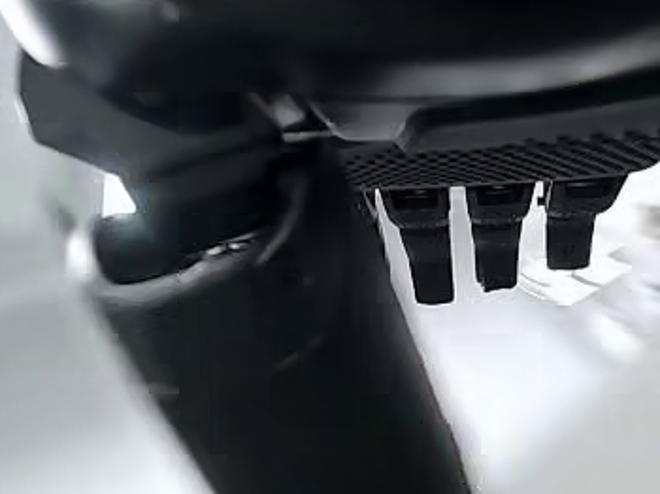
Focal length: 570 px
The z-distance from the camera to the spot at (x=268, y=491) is 0.070 meters.
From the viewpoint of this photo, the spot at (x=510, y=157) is 0.081 meters away.
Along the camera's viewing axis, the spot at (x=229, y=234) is 0.069 meters out.
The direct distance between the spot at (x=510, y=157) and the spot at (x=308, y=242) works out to 0.035 meters.
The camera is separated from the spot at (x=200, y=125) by 0.065 meters.
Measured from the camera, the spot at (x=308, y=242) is 0.065 meters away.
